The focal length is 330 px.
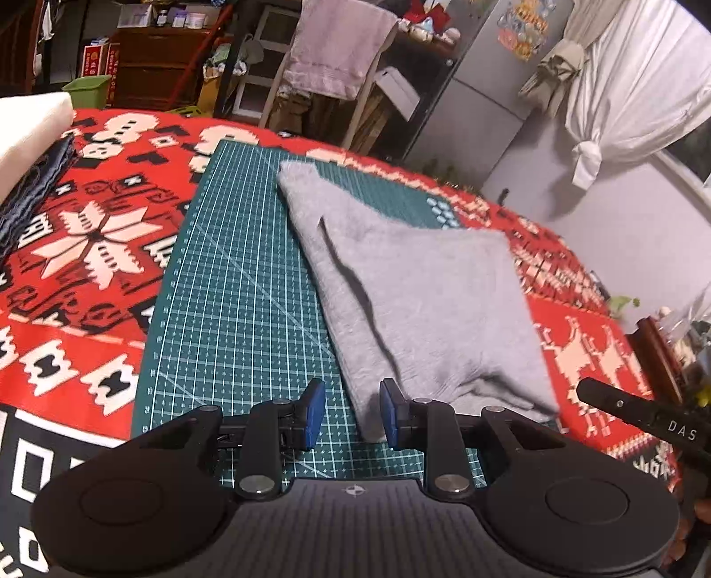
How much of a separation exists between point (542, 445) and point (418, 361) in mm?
118

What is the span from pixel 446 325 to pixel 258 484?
0.606 feet

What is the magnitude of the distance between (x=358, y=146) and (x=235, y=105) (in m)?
0.742

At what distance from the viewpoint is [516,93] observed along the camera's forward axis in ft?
4.120

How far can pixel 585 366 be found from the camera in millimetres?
316

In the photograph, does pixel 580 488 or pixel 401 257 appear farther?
pixel 401 257

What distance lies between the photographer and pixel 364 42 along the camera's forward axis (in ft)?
2.649

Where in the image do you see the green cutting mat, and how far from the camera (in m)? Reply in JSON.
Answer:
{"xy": [231, 311], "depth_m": 0.186}

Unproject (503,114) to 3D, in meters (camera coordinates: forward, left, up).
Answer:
(1.364, -0.759, 1.002)

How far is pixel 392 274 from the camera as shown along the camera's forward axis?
0.234m

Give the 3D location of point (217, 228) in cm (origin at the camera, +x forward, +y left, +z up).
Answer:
(22.3, 10.2, 5.9)

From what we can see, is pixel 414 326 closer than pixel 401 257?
Yes

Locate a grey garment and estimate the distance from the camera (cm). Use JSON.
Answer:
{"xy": [422, 303], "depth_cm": 22.7}

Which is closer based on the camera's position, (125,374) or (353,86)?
(125,374)

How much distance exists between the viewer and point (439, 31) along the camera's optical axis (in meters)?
1.117

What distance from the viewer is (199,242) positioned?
8.18 inches

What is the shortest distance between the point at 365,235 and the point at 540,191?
62.68 inches

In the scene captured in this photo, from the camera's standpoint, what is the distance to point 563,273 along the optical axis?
458 millimetres

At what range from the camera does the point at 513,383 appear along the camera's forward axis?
20.8 centimetres
